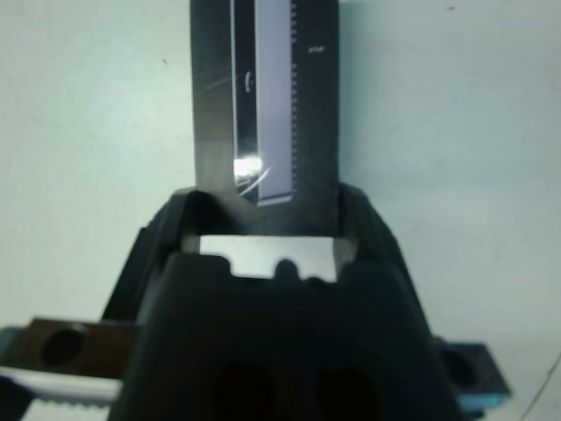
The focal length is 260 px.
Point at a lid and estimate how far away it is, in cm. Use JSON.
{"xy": [264, 97], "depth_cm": 9.9}
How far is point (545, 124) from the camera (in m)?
0.125
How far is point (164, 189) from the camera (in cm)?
16.7
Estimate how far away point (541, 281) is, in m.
0.142
